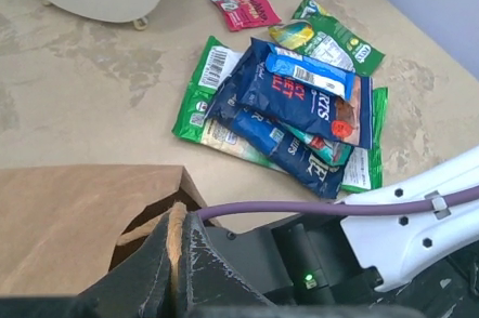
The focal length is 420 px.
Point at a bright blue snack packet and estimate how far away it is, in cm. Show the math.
Location: (331, 80)
Edges: (268, 57), (352, 87)
Apparent size = √((352 − 268)² + (87 − 57)²) = 89 px
Physical size ≈ 12.8 cm
Depth = focal length × physical size ÷ apparent size = 420 × 12.8 ÷ 89 = 60.4 cm
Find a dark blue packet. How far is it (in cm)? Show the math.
Location: (280, 97)
Edges: (241, 71), (371, 116)
Apparent size = √((371 − 241)² + (116 − 71)²) = 138 px
Physical size ≈ 18.9 cm
Depth = focal length × physical size ÷ apparent size = 420 × 18.9 ÷ 138 = 57.5 cm
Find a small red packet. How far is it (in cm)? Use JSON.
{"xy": [246, 10], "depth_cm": 72.2}
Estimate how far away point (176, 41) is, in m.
0.666
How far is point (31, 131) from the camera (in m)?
0.538
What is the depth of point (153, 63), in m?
0.633
